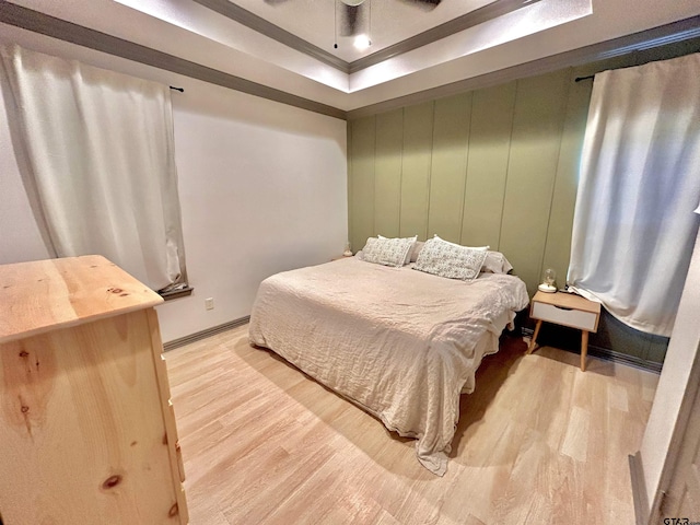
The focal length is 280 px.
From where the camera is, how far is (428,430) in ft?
4.82

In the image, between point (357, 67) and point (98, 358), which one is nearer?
point (98, 358)

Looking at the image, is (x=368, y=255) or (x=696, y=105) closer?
(x=696, y=105)

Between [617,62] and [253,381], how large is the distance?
357 centimetres

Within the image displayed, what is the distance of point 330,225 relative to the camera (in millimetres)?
3811

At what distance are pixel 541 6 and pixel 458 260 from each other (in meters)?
1.86

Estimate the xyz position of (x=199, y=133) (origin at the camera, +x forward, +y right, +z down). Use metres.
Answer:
(2.50, -1.33, -1.13)

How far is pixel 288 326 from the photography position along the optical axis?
2232 mm

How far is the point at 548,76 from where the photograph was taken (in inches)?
93.0

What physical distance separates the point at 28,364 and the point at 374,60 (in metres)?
3.20

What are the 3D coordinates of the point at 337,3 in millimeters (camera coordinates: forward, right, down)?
(2004, -89, -1827)

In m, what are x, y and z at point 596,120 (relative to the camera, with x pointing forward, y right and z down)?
(2.12, 1.84, -1.06)

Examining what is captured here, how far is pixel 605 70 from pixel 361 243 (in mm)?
2806

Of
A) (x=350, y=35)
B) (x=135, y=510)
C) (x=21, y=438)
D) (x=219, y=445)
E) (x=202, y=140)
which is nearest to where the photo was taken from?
(x=21, y=438)

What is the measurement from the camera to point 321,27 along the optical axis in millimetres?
2309

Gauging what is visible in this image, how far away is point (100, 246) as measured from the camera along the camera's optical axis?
80.5 inches

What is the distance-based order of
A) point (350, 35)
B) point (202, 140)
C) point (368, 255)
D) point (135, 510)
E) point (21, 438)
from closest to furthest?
point (21, 438)
point (135, 510)
point (350, 35)
point (202, 140)
point (368, 255)

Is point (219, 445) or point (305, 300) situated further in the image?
point (305, 300)

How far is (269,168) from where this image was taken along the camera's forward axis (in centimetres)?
303

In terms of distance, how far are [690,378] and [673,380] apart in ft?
0.89

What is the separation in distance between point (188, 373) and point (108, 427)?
1.67m

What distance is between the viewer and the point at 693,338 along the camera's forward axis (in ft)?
3.33

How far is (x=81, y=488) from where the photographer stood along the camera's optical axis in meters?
0.71
